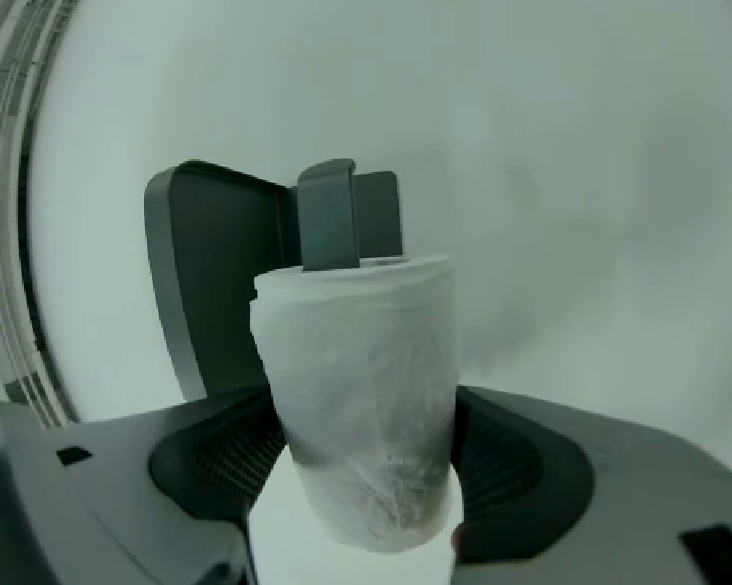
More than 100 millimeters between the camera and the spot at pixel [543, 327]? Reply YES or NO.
YES

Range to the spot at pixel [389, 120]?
about 14.0 centimeters

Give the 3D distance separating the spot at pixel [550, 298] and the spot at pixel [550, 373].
about 6.3 centimeters

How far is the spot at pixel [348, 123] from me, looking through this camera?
about 14.5 centimeters

